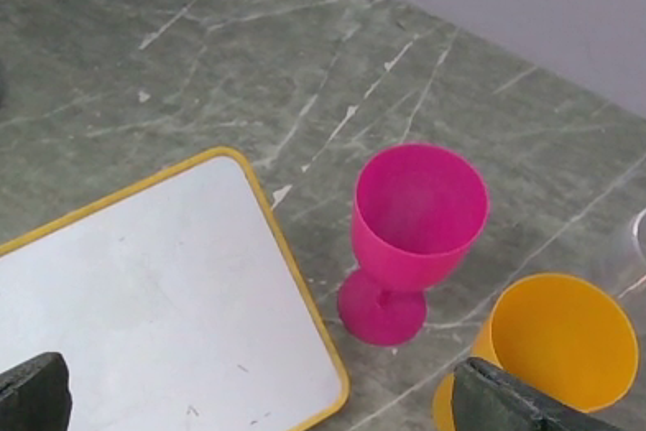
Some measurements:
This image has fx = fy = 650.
### From the camera's view, is the gripper positioned to the right of the whiteboard @ (171, 301)?
Yes.

### Moving the pink plastic goblet horizontally to reach the whiteboard @ (171, 301): right or left?
left

### To place the whiteboard @ (171, 301) at the pink plastic goblet, would a person move it down or up in the picture?
up

